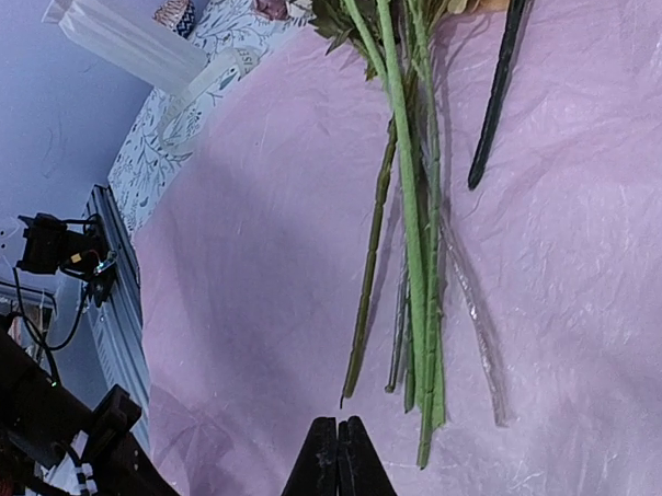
| the spot at pixel (458, 403) vs the spot at pixel (381, 387) nearer | The spot at pixel (458, 403) |
| the spot at pixel (289, 93) depth (from camera) | 31.6 cm |
| distance from the spot at pixel (351, 276) to the spot at pixel (241, 156) | 17.6 cm |
| dist the spot at pixel (276, 287) to the spot at pixel (289, 93) | 17.4 cm |
| real distance the spot at pixel (458, 403) to the spot at pixel (381, 387) | 4.7 cm |
| measured depth of the spot at pixel (504, 405) | 16.3 cm |
| distant one of the spot at pixel (276, 287), the spot at pixel (241, 156) | The spot at pixel (241, 156) |
| the spot at pixel (351, 276) depth value | 23.8 cm |
